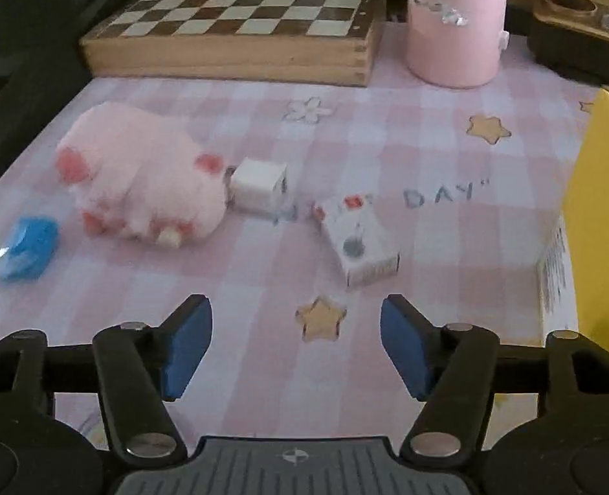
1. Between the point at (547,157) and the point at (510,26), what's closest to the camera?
The point at (547,157).
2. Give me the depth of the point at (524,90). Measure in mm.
367 mm.
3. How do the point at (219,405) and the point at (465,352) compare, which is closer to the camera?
The point at (465,352).
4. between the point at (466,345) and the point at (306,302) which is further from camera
The point at (306,302).
